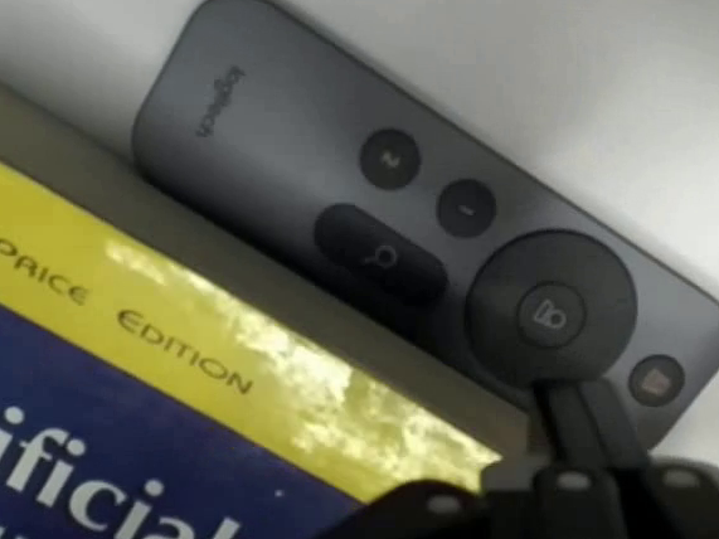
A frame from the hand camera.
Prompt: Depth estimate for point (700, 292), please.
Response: It's about 8.2 in away.

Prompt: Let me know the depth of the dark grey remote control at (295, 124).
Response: The camera is 7.9 in from the dark grey remote control at (295, 124).

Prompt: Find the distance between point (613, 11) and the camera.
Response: It's roughly 7.7 in from the lens.

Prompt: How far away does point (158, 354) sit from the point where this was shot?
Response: It's roughly 6.9 in from the lens.

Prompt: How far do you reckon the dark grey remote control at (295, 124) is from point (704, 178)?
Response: Around 3.6 in, point to point.

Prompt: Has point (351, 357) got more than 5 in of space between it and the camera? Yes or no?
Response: Yes.

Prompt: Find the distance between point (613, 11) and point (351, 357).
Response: About 3.6 in, straight-line.

